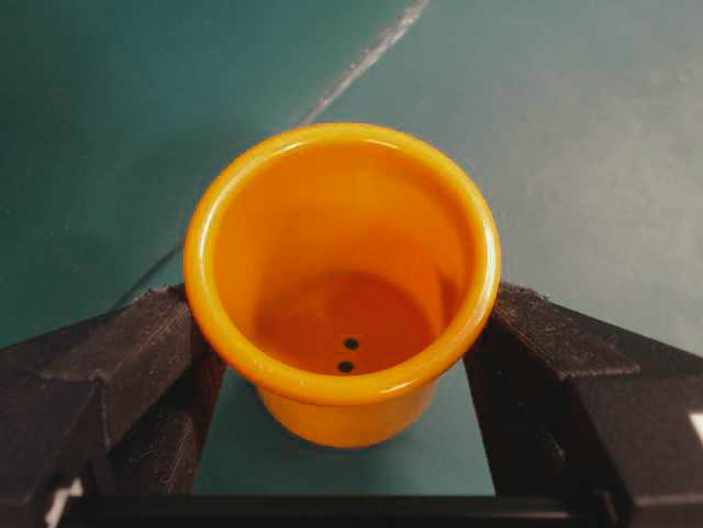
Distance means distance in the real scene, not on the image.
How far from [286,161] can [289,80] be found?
0.300ft

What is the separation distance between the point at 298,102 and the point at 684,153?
114 mm

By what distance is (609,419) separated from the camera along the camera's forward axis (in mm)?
77

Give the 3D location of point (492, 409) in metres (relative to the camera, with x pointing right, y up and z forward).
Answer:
(0.029, -0.028, 0.130)

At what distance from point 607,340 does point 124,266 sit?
0.133 meters

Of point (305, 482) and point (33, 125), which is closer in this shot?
point (305, 482)

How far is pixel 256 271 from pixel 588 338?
0.237 feet

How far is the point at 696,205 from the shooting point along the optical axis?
0.626 feet

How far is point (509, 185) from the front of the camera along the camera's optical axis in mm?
196

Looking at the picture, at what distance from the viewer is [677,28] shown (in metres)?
0.224

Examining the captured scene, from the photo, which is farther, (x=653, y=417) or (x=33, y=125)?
(x=33, y=125)

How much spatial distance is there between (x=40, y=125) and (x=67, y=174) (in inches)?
0.85

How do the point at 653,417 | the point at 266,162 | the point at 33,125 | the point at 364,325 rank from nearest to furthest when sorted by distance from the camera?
1. the point at 653,417
2. the point at 266,162
3. the point at 364,325
4. the point at 33,125

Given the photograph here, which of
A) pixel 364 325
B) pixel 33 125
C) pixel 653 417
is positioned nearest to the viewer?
pixel 653 417

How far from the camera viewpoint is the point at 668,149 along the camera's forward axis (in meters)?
0.201

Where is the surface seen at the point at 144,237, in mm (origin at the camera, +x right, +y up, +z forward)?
(-54, 6, 193)

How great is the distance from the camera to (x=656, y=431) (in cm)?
7.5

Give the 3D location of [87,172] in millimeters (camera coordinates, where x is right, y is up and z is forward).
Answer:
(-73, 25, 204)

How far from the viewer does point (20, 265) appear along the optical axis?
0.191 meters

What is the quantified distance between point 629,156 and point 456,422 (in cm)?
9.3

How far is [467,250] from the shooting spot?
12.7cm

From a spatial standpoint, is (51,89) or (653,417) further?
(51,89)

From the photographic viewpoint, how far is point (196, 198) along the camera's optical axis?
0.198m
